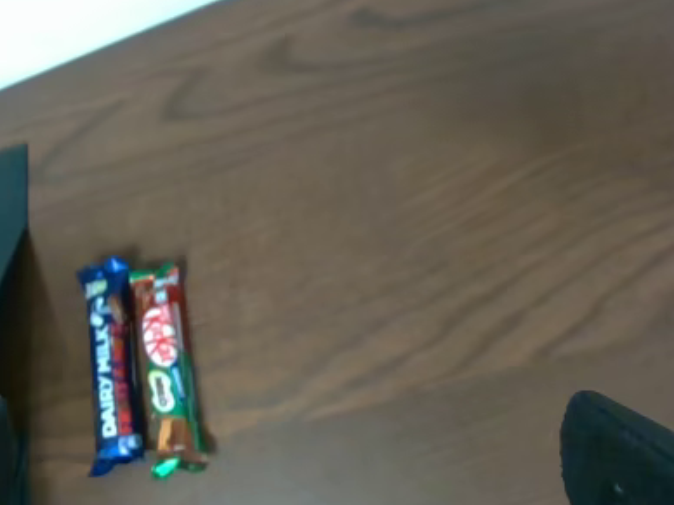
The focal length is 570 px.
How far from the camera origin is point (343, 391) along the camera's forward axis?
1.187 ft

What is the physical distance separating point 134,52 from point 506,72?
1.012 feet

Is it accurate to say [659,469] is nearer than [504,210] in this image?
Yes

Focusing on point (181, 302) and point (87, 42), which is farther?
point (87, 42)

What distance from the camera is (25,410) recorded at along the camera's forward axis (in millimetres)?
399

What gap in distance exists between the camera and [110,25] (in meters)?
0.475

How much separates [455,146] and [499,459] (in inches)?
7.84

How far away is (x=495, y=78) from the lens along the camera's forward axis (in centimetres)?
40.1

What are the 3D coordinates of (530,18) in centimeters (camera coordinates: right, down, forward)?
(13.7, -16.7, 40.9)

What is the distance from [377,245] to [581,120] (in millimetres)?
155

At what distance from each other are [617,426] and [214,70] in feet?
1.411

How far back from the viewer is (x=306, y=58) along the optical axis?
43.7cm

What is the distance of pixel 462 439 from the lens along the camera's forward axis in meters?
0.342

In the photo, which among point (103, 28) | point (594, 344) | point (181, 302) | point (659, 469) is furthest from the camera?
point (103, 28)

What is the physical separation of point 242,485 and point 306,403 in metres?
0.065

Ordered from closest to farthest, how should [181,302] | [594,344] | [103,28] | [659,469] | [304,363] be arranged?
1. [659,469]
2. [594,344]
3. [304,363]
4. [181,302]
5. [103,28]

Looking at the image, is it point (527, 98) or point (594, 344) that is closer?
point (594, 344)

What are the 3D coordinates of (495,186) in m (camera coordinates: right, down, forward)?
(0.103, -0.044, 0.380)

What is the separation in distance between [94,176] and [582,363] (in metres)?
0.378

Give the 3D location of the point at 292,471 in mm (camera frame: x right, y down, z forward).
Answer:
(-28, 136, 354)

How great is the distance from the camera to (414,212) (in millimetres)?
386

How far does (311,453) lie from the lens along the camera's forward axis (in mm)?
355

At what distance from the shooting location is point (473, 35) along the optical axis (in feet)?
1.358
